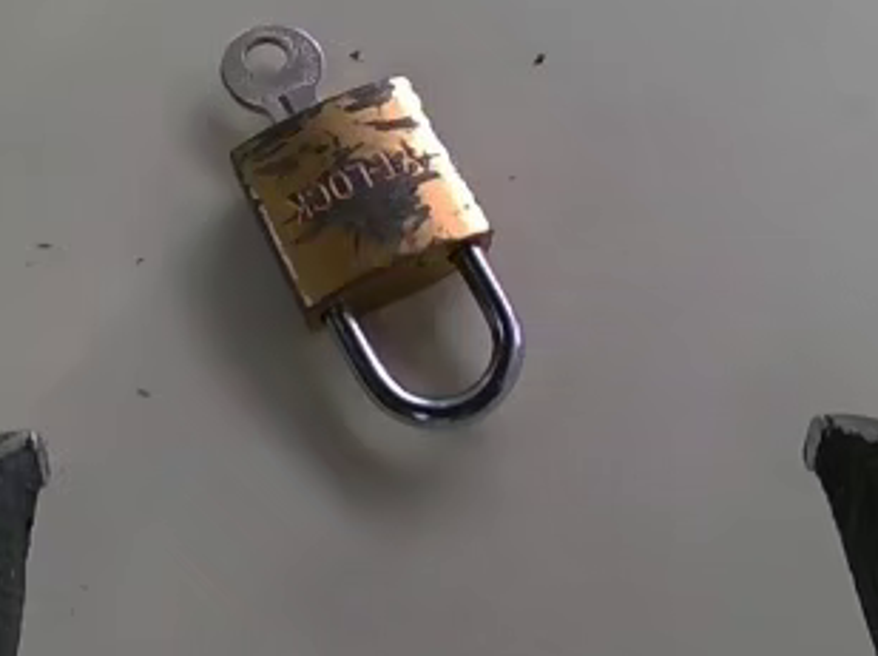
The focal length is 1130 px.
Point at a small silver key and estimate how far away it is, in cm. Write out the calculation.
Location: (274, 66)
Endpoints: (223, 73), (322, 73)
Size in pixels = 322 − 223 = 99 px
True size ≈ 1.4 cm
Depth = focal length × true size ÷ size in pixels = 1130 × 1.4 ÷ 99 = 16.0 cm
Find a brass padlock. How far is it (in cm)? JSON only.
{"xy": [367, 217], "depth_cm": 13.3}
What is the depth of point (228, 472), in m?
0.133
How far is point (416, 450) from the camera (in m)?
0.132
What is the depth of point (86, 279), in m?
0.145
